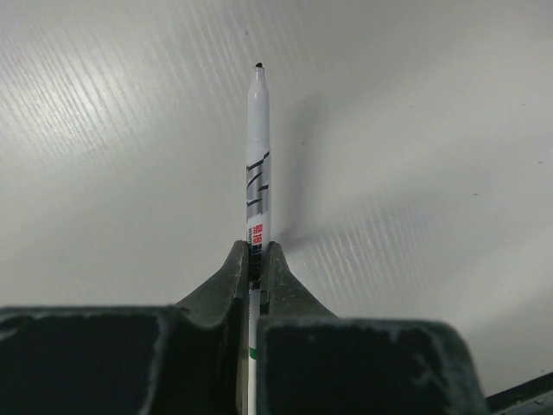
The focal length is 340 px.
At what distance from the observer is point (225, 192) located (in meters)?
0.177

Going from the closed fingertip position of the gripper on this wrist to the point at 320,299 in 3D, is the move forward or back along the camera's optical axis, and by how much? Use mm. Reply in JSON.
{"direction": "forward", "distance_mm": 43}

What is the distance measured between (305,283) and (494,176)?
12.0 cm

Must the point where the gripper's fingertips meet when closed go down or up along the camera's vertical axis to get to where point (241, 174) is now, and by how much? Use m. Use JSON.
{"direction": "up", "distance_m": 0.037}

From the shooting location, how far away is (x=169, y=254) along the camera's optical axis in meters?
0.182

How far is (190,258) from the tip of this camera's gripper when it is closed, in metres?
0.058

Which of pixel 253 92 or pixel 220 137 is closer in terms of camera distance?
pixel 253 92

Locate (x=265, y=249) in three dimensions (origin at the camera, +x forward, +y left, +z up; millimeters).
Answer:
(134, 4, -16)

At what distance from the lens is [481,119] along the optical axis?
0.584 feet

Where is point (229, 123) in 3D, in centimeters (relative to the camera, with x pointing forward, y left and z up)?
(17.0, 2.3, 4.4)

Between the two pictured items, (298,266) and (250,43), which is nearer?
(250,43)

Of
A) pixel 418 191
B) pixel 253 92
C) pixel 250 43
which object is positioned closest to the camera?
pixel 253 92

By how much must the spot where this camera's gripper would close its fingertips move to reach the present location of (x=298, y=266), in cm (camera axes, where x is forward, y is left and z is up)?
(3.8, -1.1, -1.3)

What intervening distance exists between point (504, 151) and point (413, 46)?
0.076 metres

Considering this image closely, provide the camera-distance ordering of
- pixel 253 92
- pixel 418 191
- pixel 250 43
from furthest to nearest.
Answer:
pixel 418 191
pixel 250 43
pixel 253 92

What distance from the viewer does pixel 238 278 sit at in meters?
0.100

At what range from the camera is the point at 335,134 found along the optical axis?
17.4cm

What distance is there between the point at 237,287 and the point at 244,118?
10.2 centimetres

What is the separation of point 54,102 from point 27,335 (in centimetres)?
16.7

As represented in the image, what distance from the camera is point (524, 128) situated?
0.181m

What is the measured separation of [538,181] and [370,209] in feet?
0.319

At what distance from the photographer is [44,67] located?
15.9cm

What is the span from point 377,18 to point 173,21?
99 millimetres

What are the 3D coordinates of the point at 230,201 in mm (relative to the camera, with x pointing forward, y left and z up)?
(178, 24, 4)

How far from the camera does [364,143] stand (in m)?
0.176

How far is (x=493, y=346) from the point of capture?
0.678 ft
